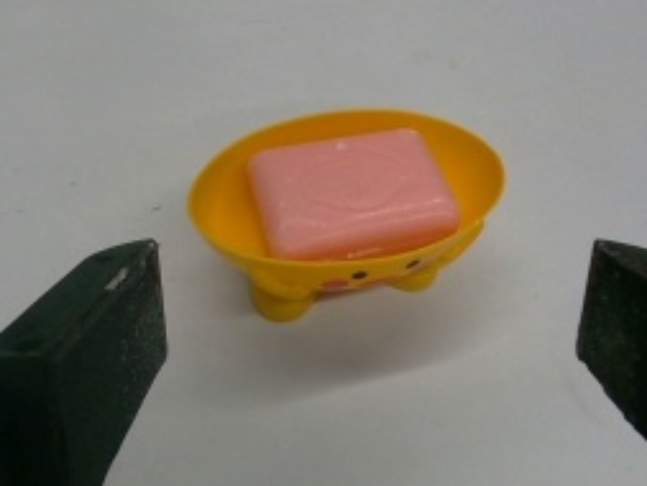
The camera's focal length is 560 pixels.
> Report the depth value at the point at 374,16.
Approximately 378 millimetres.
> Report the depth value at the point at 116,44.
Approximately 332 millimetres.
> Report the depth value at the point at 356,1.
Approximately 386 millimetres.
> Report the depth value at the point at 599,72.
Approximately 370 millimetres.
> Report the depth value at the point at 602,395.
Approximately 237 millimetres.
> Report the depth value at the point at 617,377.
Approximately 87 millimetres.
